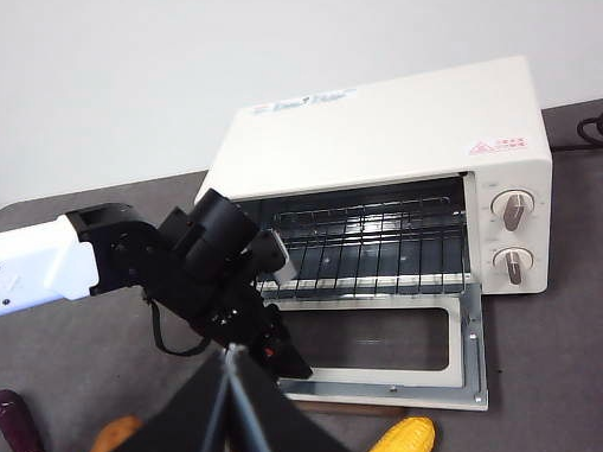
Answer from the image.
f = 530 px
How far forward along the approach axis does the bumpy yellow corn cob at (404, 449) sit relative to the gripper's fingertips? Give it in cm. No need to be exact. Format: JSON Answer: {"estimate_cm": 27}
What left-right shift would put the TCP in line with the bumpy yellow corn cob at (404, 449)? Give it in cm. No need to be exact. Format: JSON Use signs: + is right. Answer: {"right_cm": 16}
